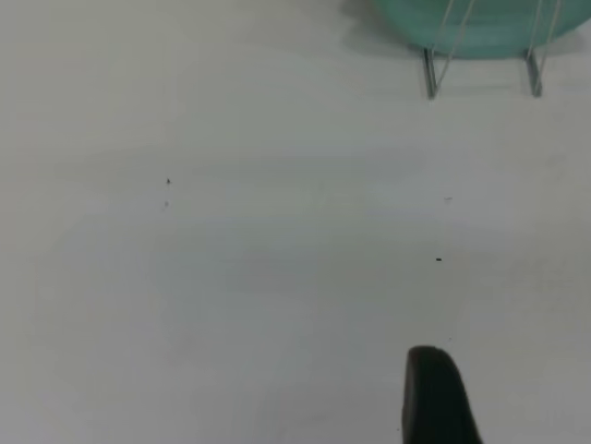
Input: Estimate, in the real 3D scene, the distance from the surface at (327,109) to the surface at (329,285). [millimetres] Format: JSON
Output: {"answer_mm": 150}
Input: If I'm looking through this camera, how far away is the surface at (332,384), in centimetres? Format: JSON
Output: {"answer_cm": 44.2}
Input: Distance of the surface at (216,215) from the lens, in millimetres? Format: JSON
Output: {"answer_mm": 501}
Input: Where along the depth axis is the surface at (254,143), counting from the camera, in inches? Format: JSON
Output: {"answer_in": 20.8}
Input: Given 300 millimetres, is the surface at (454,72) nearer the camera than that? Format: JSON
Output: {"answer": false}
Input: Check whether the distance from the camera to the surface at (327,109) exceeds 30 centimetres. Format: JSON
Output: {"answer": true}
